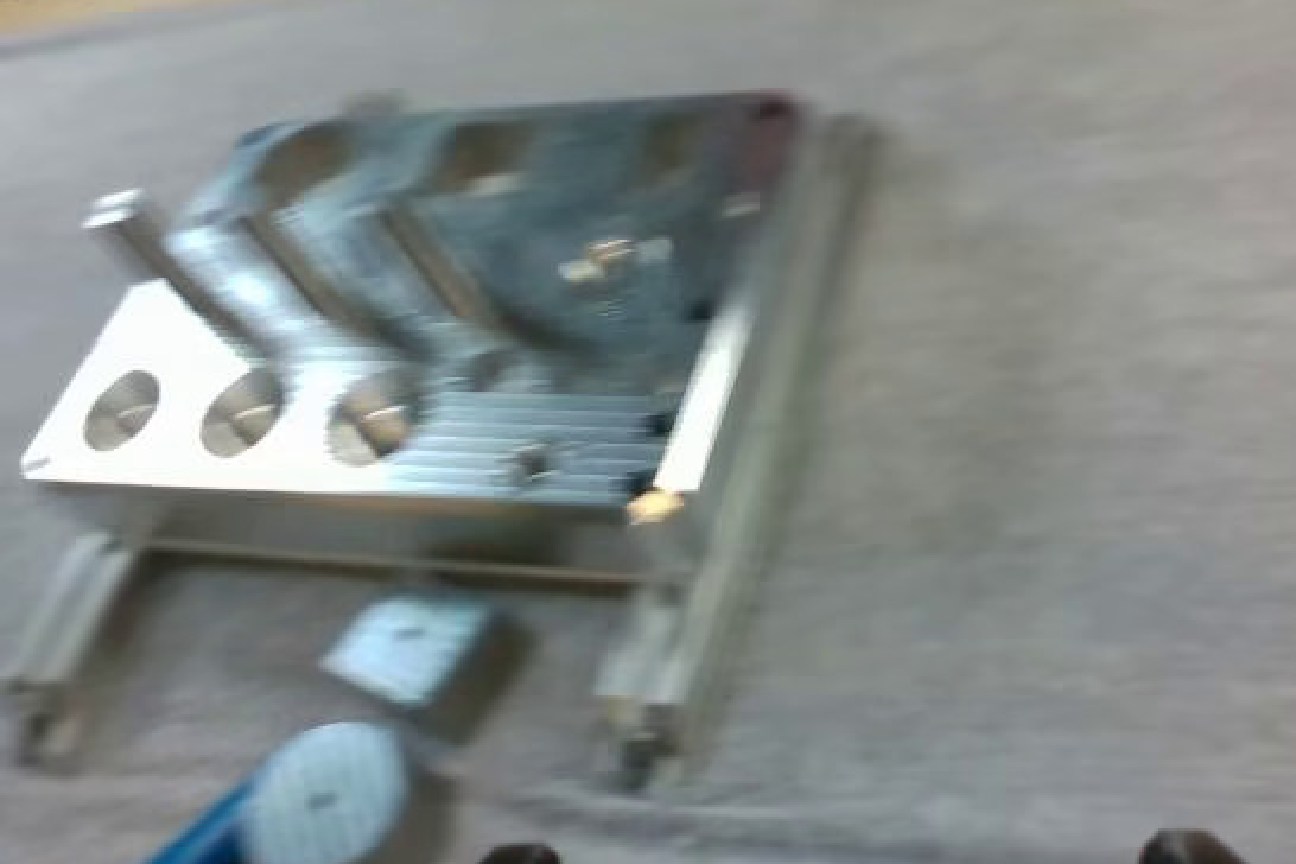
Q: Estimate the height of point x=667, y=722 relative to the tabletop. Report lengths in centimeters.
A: 1.8
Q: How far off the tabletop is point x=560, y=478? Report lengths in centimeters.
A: 5.8
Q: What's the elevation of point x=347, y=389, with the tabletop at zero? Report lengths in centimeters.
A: 5.7
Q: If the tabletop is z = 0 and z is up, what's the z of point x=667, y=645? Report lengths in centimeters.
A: 2.1
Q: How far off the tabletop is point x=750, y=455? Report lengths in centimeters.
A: 2.4
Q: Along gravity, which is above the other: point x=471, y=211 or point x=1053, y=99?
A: point x=471, y=211
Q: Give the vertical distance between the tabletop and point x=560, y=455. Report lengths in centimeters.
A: 5.8
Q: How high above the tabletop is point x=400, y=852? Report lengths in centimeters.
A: 1.6
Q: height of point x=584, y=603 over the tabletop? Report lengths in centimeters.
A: 0.0
